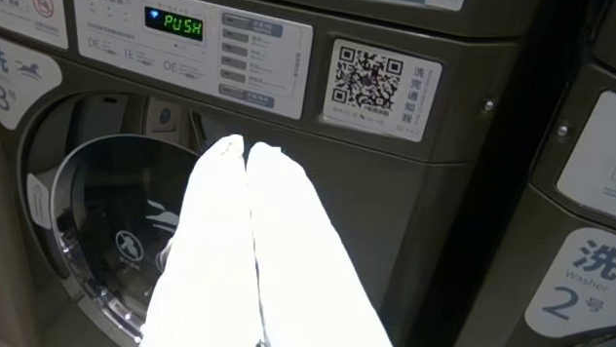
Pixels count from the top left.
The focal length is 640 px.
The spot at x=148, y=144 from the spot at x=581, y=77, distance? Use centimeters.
47.7 centimeters
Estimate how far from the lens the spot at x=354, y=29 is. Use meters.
0.601 meters
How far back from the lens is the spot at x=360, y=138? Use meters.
0.673 meters
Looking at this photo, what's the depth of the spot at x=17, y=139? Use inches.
35.0 inches
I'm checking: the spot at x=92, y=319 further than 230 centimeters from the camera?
no
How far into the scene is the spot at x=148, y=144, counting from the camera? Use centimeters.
79.8 centimeters
